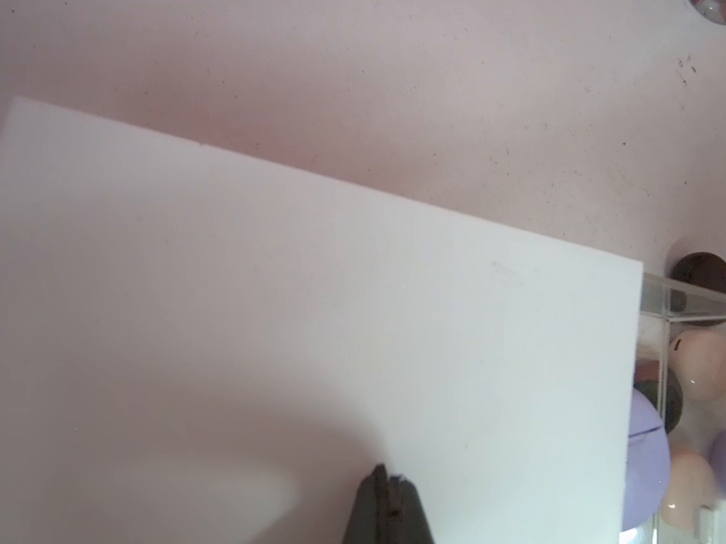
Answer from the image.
The image puts the spot at pixel x=595, y=166 at a depth of 12.7 inches.
The image puts the spot at pixel x=116, y=485 at a depth of 3.5 inches.
The image puts the spot at pixel x=602, y=108 at a depth of 13.0 inches.
The image puts the spot at pixel x=311, y=24 at a depth of 11.5 inches.
The image puts the spot at pixel x=206, y=388 at a depth of 3.7 inches.
The image puts the spot at pixel x=605, y=141 at a depth of 12.9 inches.
The camera sees the spot at pixel x=123, y=371 at a depth of 3.6 inches.
